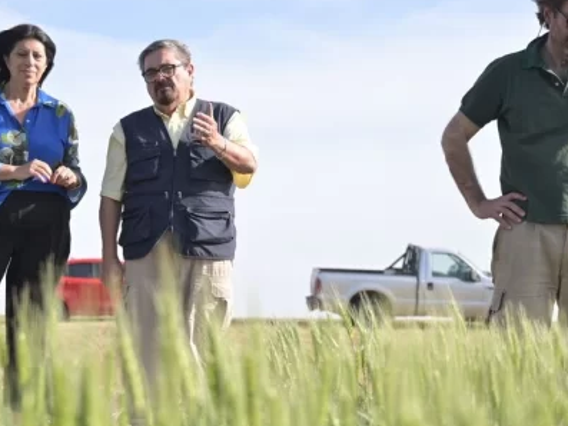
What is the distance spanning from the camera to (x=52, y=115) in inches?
177

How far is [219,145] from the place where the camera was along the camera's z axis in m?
4.20

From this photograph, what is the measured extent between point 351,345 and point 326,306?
1.55 ft

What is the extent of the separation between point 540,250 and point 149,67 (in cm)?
149

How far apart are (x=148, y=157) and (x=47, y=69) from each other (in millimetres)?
575

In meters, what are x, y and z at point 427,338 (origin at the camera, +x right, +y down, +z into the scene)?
(0.27, 0.23, 2.30)

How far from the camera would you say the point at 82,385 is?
4.32ft

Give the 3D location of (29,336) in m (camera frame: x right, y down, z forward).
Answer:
(-0.38, 0.19, 1.85)

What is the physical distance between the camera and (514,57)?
13.6 feet

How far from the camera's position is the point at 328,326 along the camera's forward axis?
2.39 meters

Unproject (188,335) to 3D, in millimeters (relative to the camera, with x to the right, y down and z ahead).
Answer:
(-338, 432, 4347)

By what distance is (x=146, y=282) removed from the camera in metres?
4.45

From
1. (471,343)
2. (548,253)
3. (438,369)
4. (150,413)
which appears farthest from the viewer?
(548,253)

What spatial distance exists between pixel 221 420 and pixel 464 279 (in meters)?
21.9

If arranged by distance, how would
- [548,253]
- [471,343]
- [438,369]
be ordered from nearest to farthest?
[438,369], [471,343], [548,253]

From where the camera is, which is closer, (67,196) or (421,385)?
(421,385)

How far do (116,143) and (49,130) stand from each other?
27 cm

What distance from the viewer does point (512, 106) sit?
4.09 m

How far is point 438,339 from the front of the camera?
7.91ft

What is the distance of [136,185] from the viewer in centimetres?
450

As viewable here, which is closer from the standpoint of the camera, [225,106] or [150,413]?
[150,413]

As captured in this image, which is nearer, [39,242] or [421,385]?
[421,385]

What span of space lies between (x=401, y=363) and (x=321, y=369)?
0.32 m
